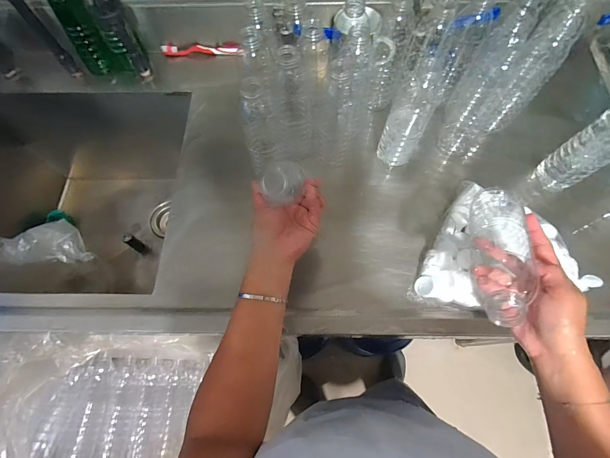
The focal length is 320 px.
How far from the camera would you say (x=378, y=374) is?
121.9 cm

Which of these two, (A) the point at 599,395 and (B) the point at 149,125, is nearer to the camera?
(A) the point at 599,395

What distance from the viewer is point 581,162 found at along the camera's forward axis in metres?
0.499

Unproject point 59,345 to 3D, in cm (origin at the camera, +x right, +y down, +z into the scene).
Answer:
(-42.5, 20.2, 55.1)

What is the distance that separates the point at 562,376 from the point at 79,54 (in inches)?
37.93

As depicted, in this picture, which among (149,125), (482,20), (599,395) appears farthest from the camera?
(149,125)

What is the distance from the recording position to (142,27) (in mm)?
670

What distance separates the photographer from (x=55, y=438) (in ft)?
2.034

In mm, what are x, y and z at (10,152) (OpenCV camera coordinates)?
(-760, -196, 821)

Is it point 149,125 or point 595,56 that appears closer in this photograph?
point 595,56

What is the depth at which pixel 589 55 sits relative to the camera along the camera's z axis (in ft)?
2.263

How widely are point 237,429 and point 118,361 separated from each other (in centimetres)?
57.0

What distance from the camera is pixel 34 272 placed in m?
0.722

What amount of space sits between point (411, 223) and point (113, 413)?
2.497 ft

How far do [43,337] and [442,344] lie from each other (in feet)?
4.199

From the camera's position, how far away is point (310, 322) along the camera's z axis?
491mm

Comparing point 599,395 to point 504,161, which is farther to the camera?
point 504,161

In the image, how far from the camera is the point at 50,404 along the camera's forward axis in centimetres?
61.5

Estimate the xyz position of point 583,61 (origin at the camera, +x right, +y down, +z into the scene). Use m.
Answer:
(0.613, -0.369, 0.701)

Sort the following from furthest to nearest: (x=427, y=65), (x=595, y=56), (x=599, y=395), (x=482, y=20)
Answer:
(x=595, y=56), (x=427, y=65), (x=482, y=20), (x=599, y=395)

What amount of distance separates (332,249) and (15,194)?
84.6 centimetres

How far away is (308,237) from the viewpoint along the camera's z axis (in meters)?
0.403

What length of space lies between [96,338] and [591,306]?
2.879 feet
